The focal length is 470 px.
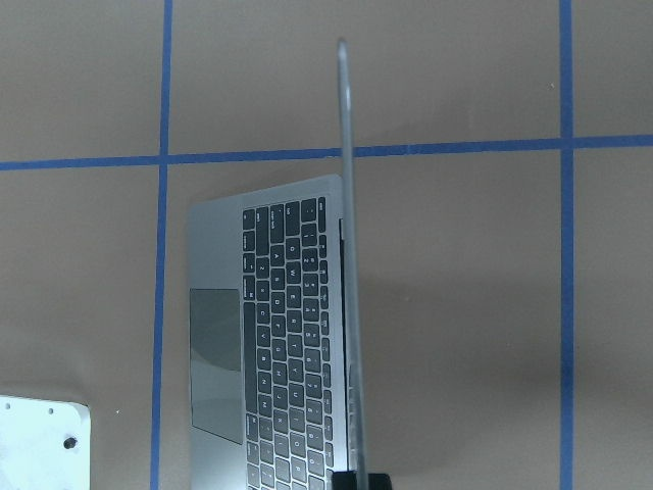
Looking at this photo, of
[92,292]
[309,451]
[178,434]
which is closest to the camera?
[309,451]

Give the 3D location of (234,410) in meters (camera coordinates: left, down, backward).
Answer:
(0.088, 0.156, -0.452)

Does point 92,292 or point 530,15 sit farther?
point 92,292

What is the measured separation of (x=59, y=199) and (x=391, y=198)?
38.1 centimetres

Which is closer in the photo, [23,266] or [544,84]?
[544,84]

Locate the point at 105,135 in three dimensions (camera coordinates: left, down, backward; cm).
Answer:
(24.9, -12.6, -53.4)

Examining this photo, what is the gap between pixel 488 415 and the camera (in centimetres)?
41.5

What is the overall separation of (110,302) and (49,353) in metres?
0.10

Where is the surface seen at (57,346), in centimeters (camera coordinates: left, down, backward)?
(30.6, 11.3, -53.8)

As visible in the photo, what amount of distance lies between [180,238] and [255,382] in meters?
0.18

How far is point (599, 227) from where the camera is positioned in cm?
40.6

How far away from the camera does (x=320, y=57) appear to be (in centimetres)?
47.6

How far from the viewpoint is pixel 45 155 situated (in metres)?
0.55

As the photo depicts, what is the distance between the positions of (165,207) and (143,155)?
0.214ft

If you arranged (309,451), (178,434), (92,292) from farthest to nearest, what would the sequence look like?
(92,292)
(178,434)
(309,451)

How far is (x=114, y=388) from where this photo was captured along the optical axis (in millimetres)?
517

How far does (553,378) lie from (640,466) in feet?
0.32

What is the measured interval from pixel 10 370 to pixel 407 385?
460 mm

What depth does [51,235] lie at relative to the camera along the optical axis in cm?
54.6

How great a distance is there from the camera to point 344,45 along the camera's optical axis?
1.534 feet

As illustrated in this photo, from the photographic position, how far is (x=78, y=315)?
533mm

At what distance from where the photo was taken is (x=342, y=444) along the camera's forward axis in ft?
1.22

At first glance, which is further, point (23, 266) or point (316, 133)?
point (23, 266)
